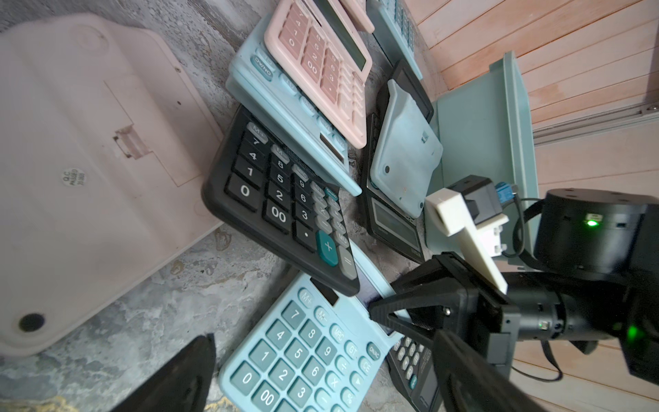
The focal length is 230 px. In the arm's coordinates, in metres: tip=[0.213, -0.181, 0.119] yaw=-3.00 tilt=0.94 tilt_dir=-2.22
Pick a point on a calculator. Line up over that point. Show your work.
Calculator: pixel (306, 356)
Spot straight below the gripper: (224, 299)
Gap right in the picture: about 0.055 m
Gap up in the picture: about -0.045 m
Picture right, in the arm's axes = (cos(yaw), sin(yaw)) = (cos(-3.00), sin(-3.00)) = (-0.990, -0.141)
Picture up, in the arm's axes = (-sin(yaw), cos(yaw)) = (0.141, -0.990)
Move = gap right * picture right + gap up * picture up = 0.055 * (-0.990, -0.141) + (-0.045) * (0.141, -0.990) = (-0.061, 0.037) m
Target = tip + move = (0.213, -0.181) + (-0.061, 0.037) = (0.152, -0.144) m
Length of the move = sqrt((-0.061)^2 + 0.037^2) = 0.071 m
Lined up before moving (within 0.02 m)? 0.071 >= 0.02, so no
